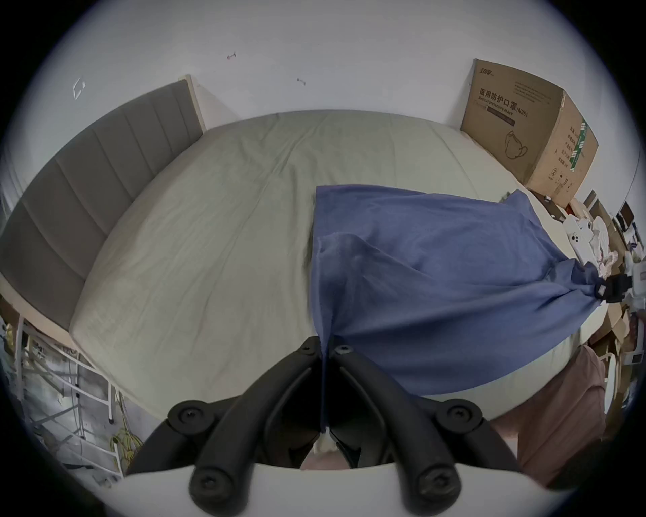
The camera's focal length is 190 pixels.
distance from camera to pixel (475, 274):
222 millimeters
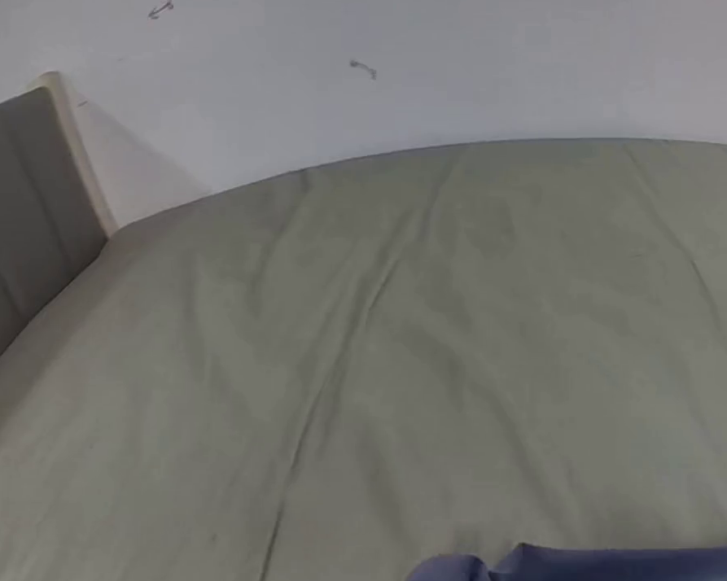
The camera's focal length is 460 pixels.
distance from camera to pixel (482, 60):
762 millimeters
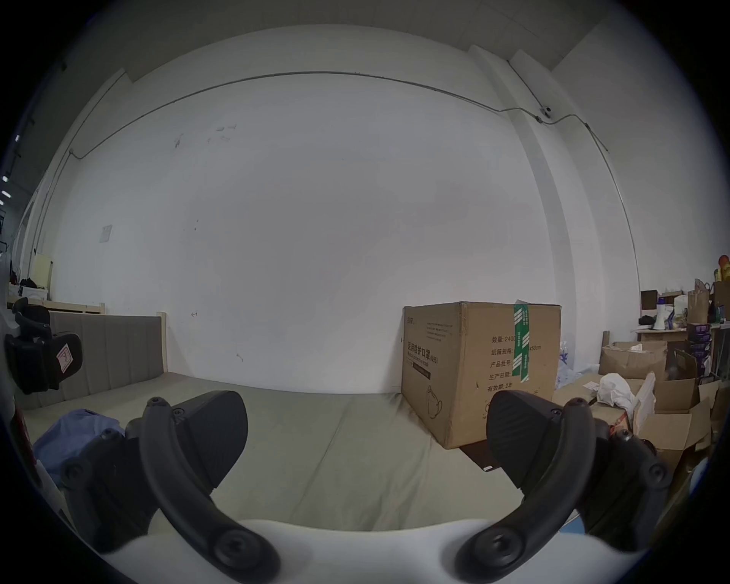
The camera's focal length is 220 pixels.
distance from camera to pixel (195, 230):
1089 millimeters
